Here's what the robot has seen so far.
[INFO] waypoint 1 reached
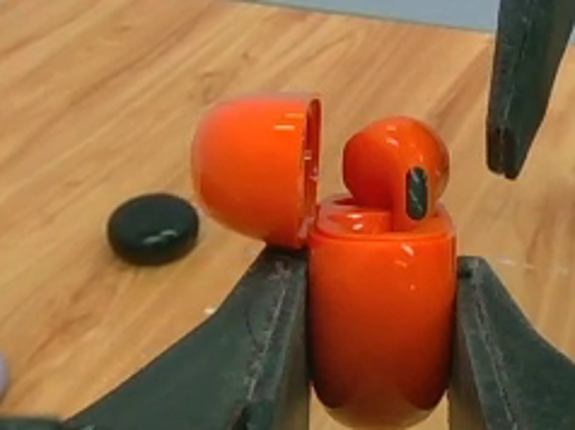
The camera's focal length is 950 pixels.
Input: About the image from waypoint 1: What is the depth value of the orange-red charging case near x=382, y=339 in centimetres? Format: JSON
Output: {"estimate_cm": 11.9}
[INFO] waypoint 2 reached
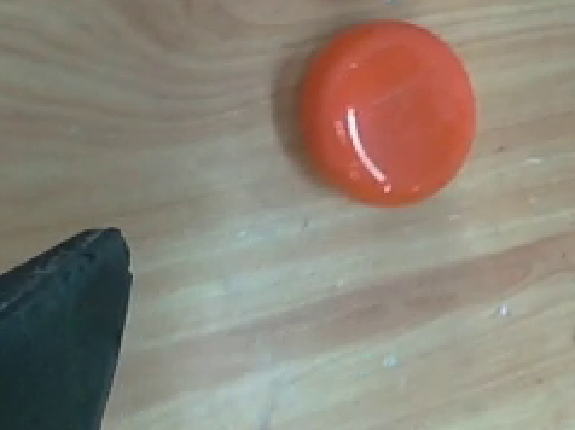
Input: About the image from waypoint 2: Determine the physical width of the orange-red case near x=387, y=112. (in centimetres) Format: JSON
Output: {"estimate_cm": 4.9}
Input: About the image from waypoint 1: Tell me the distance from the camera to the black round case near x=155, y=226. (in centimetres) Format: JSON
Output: {"estimate_cm": 49.8}
